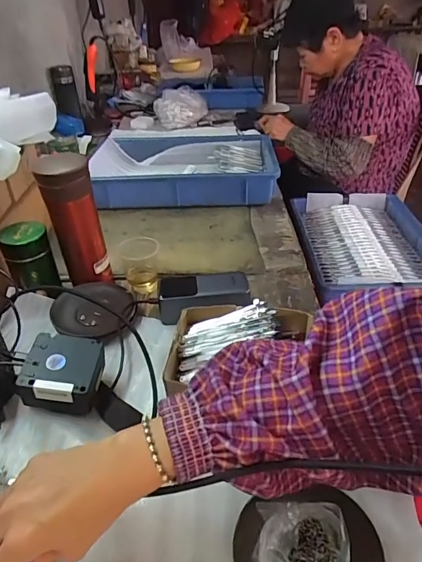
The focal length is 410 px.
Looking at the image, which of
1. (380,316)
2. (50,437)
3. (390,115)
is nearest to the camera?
(380,316)

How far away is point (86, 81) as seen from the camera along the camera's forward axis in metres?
1.407

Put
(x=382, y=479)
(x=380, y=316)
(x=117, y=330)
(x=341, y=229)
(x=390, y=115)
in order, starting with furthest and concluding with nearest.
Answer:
(x=390, y=115)
(x=341, y=229)
(x=117, y=330)
(x=382, y=479)
(x=380, y=316)

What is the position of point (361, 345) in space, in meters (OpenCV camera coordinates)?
(0.099, 0.043, 0.272)

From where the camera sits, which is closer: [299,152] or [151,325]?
[151,325]

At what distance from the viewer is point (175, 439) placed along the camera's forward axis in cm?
28.3

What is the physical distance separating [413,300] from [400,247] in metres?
0.777

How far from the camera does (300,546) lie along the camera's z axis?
34.6 centimetres

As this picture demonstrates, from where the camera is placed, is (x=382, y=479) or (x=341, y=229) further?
(x=341, y=229)

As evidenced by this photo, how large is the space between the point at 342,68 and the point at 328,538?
47.27 inches

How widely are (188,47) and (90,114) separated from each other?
3.925 ft

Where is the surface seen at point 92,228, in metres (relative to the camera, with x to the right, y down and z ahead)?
(-0.176, -0.078, 0.614)

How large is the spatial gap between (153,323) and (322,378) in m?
0.353

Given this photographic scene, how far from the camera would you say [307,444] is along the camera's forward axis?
0.913 ft

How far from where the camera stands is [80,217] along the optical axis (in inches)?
23.37

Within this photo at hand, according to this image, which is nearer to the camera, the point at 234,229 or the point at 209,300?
the point at 209,300

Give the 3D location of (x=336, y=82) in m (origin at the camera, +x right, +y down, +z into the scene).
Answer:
(0.362, -0.573, 1.193)

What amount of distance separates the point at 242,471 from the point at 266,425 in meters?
0.034

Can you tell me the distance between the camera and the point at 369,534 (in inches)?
13.32

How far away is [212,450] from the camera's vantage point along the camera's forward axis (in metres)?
0.286

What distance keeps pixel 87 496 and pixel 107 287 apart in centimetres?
37.5

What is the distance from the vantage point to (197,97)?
1428 mm

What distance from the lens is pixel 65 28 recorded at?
4.264 feet
